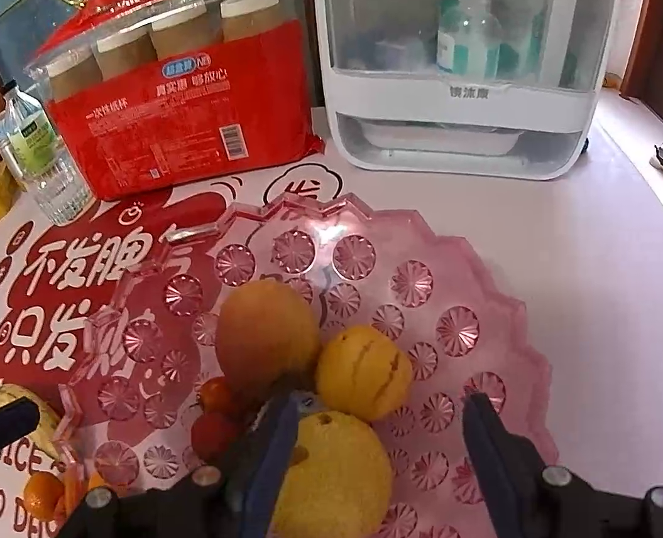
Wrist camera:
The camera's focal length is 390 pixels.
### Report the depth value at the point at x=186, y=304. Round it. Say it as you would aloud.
Twenty-five centimetres

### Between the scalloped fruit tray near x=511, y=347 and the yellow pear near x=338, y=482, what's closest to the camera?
The yellow pear

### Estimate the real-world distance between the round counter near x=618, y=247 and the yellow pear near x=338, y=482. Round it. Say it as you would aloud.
Thirty-two centimetres

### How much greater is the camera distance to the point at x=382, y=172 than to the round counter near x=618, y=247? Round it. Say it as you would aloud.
Nine centimetres

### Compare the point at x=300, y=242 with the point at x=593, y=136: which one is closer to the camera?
The point at x=300, y=242

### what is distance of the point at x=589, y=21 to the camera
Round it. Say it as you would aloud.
Twenty-one centimetres

